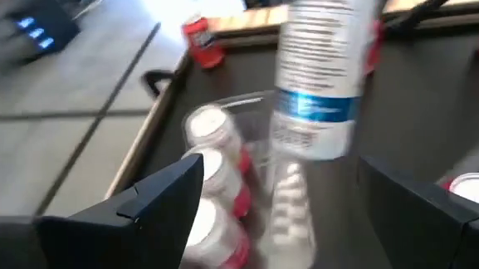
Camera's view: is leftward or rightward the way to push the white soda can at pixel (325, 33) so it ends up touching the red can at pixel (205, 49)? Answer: leftward
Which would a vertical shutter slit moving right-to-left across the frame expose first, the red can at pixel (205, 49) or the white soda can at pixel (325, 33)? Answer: the white soda can
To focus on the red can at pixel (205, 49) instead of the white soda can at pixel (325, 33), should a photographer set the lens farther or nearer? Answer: farther
